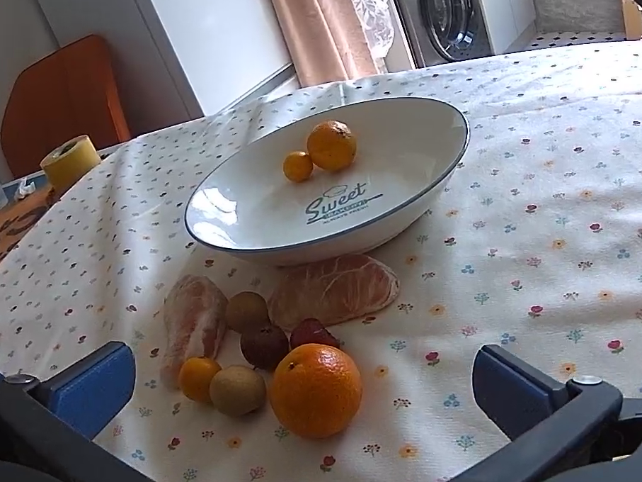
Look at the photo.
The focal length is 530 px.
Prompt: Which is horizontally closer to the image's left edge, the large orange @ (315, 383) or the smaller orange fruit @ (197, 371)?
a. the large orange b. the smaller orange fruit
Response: b.

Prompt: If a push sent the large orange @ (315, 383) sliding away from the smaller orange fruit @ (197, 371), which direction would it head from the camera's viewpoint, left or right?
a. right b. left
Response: a.

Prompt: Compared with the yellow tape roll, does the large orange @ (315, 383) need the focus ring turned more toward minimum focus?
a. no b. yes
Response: b.

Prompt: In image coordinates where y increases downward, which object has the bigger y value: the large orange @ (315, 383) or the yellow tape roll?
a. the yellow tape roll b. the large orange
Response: b.

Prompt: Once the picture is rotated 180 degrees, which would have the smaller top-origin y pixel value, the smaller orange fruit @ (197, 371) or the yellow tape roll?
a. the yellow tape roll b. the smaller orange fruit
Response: b.

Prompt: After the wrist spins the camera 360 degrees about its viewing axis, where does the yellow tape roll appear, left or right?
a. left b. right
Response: a.

